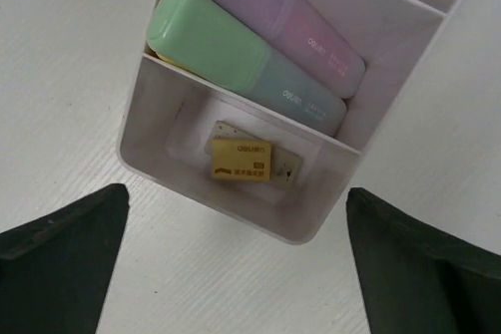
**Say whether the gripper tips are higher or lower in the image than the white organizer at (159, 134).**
Lower

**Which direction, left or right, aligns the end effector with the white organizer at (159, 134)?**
Left

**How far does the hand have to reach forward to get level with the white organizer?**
~0.057 meters

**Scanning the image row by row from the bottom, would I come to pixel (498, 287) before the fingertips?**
Yes

